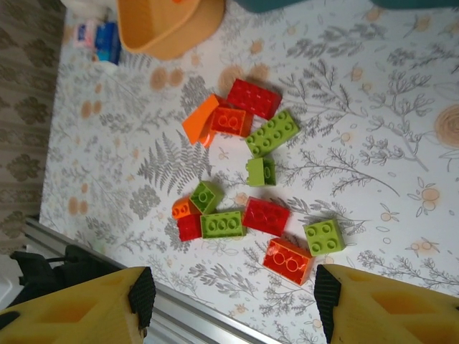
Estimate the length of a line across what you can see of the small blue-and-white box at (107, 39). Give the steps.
Actual size ~ 7.3 cm
Edges: (107, 21), (107, 61)
Size in pixels = 61 - 21 = 40 px
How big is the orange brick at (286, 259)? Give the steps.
Actual size ~ 5.1 cm
Edges: (267, 249), (310, 271)
Size in pixels = sqrt((310 - 267)**2 + (271 - 249)**2) = 48 px
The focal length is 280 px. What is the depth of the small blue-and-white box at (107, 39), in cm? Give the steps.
Distance = focal length * actual size / size in pixels = 280 * 7.3 / 40 = 51.1 cm
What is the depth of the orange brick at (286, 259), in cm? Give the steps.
Distance = focal length * actual size / size in pixels = 280 * 5.1 / 48 = 29.8 cm
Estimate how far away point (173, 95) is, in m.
0.44
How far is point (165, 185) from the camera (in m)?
0.44
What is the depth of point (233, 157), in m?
0.37
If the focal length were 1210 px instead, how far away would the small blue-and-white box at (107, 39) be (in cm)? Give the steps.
Distance = focal length * actual size / size in pixels = 1210 * 7.3 / 40 = 220.8 cm
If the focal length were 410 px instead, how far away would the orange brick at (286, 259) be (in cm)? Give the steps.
Distance = focal length * actual size / size in pixels = 410 * 5.1 / 48 = 43.6 cm
